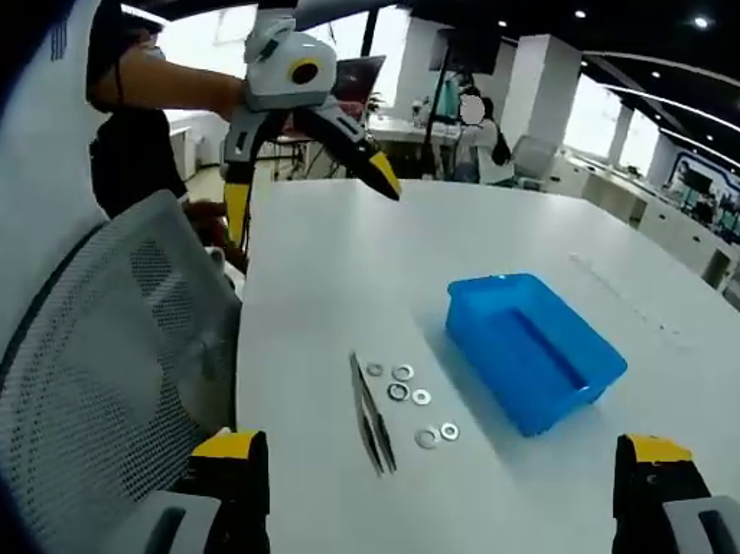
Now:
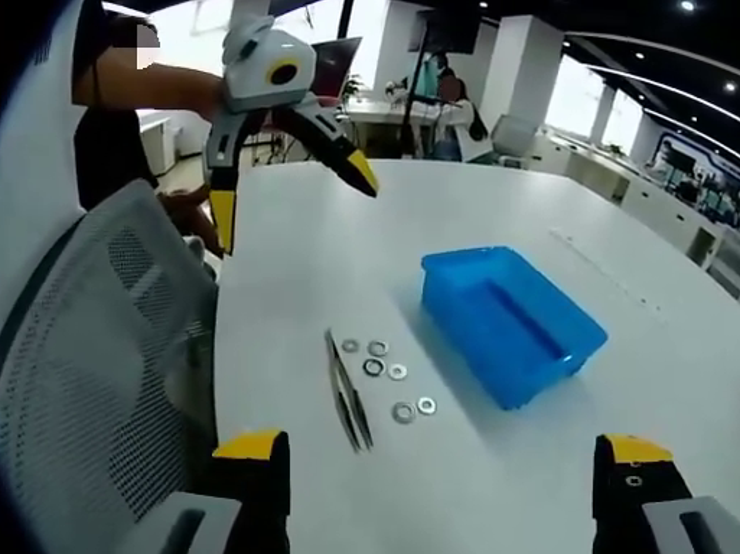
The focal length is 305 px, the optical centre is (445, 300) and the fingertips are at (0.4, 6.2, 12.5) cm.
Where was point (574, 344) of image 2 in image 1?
[595, 372]
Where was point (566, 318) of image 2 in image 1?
[586, 345]
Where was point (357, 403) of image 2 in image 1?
[381, 427]
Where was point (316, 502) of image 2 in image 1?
[337, 523]
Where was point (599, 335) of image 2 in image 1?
[619, 364]
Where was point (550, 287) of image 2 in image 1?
[572, 315]
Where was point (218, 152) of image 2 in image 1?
[236, 147]
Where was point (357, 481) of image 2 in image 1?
[379, 504]
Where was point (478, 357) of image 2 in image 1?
[501, 383]
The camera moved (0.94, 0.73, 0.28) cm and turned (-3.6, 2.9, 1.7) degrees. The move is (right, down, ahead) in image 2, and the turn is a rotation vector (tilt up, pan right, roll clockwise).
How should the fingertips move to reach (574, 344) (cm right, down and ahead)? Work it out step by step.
In image 1: (595, 372)
Lens distortion: too large to triangulate
Estimated depth ~ 29.6 cm
Right of the camera ~ 13.5 cm
Down from the camera ~ 4.5 cm
From the fingertips = (right, down, depth) - fingertips = (13.5, 4.5, 29.6) - (0.4, 6.2, 12.5) = (13.1, -1.7, 17.1) cm
Would the fingertips close on that exact spot? no
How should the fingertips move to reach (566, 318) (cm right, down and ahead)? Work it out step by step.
In image 1: (586, 345)
Lens distortion: small
Without the rotation = (586, 345) rotated by (3.6, -2.9, -1.7) degrees = (568, 321)
Disparity in y = 321 - 318 = 3 px, too small to triangulate
Estimated depth ~ 30.3 cm
Right of the camera ~ 12.7 cm
Down from the camera ~ 1.8 cm
From the fingertips = (right, down, depth) - fingertips = (12.7, 1.8, 30.3) - (0.4, 6.2, 12.5) = (12.3, -4.4, 17.8) cm
Would the fingertips close on that exact spot? no
